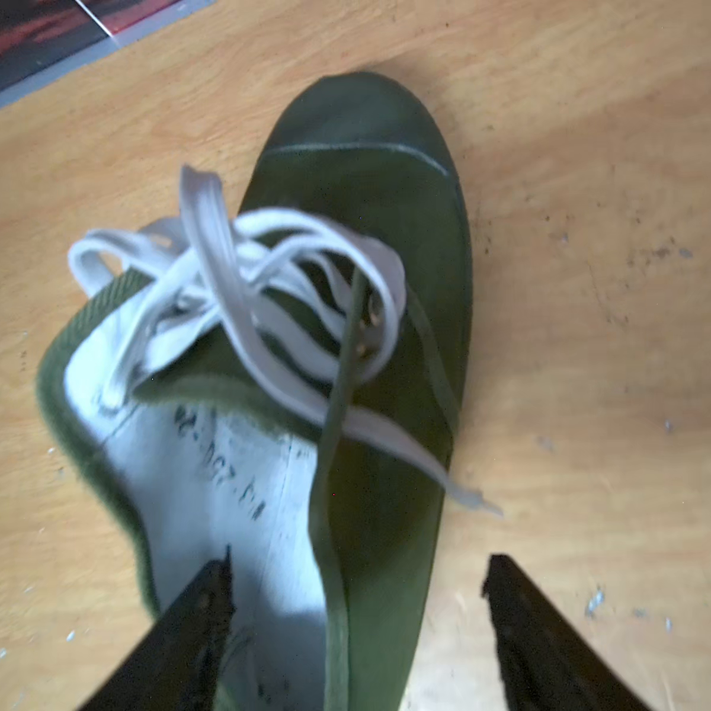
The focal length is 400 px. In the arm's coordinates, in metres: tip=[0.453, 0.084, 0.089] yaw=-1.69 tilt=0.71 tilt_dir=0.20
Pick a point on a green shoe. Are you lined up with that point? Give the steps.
Green shoe: pixel (356, 246)
Spot straight below the gripper: (395, 520)
Error right in the image ≈ 0.004 m
Error up in the image ≈ 0.075 m
Image right, in the arm's axes = (cos(yaw), sin(yaw)) = (cos(-1.69), sin(-1.69)) = (-0.119, -0.993)
Image up, in the arm's axes = (-sin(yaw), cos(yaw)) = (0.993, -0.119)
Move = error right × image right + error up × image up = 0.004 × (-0.119, -0.993) + 0.075 × (0.993, -0.119) = (0.074, -0.013) m
Goal = tip + move = (0.453, 0.084) + (0.074, -0.013) = (0.527, 0.071) m
Length of the move = √(0.074² + (-0.013)²) = 0.075 m
Lined up (within 0.02 m)? 0.075 ≥ 0.02, so no
